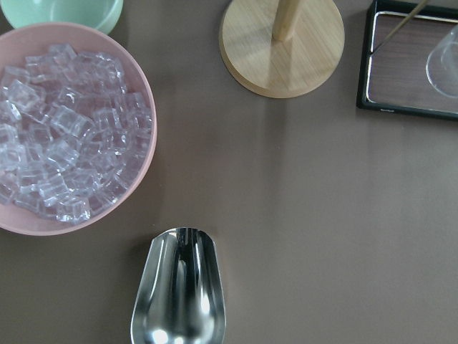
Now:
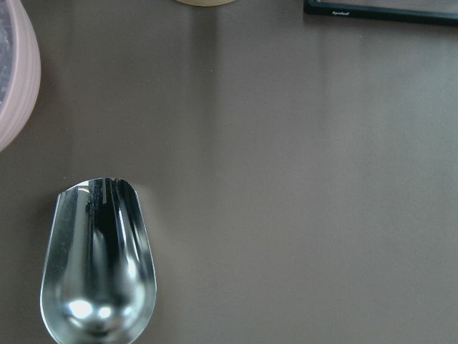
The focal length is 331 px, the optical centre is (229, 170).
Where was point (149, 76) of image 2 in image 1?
[229, 148]
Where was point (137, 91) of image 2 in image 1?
[219, 159]
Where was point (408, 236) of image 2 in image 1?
[441, 301]
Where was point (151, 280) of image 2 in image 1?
[221, 317]
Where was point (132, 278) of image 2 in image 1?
[205, 314]
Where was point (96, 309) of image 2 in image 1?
[171, 338]
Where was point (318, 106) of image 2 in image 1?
[365, 182]
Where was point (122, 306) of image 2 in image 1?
[193, 337]
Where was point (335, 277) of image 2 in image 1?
[375, 332]
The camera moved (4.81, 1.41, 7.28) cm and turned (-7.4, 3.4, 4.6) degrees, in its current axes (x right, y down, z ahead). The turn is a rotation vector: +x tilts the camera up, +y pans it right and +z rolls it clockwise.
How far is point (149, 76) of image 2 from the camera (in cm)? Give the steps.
Same point in image 1: (229, 148)
Lens distortion: small
With the camera's turn undone = (229, 148) rotated by (7.4, -3.4, -4.6) degrees = (206, 105)
Parallax in x = 206 − 149 = 57 px
Pixels from centre = 206 − 229 = -23 px
Depth = (focal length × move right − pixels from centre × move ahead) / parallax = (331 × 4.81 − (-23) × 7.28) / 57 = (1592.11 − (-167.44)) / 57 = 1759.55 / 57 = 30.9 cm
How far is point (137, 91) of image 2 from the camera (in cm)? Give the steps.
Same point in image 1: (219, 159)
Lens distortion: small
With the camera's turn undone = (219, 159) rotated by (7.4, -3.4, -4.6) degrees = (196, 117)
Parallax in x = 196 − 137 = 59 px
Pixels from centre = 196 − 229 = -33 px
Depth = (focal length × move right − pixels from centre × move ahead) / parallax = (331 × 4.81 − (-33) × 7.28) / 59 = (1592.11 − (-240.24)) / 59 = 1832.35 / 59 = 31.1 cm
